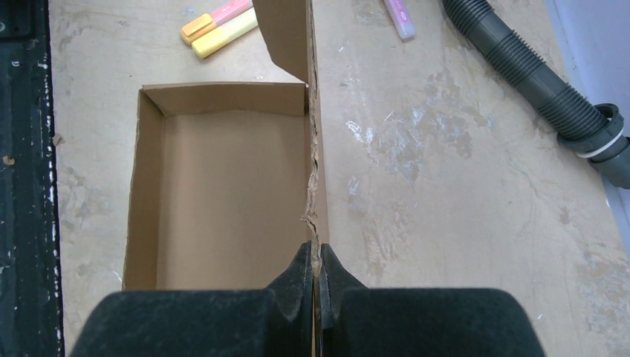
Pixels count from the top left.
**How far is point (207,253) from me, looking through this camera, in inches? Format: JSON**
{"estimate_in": 15}

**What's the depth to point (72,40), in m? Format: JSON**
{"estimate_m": 0.42}

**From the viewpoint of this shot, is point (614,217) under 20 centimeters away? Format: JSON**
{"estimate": false}

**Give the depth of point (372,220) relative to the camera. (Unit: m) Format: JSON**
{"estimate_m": 0.41}

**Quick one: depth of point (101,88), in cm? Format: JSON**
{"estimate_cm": 41}

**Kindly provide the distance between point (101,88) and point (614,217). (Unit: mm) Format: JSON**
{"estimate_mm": 701}

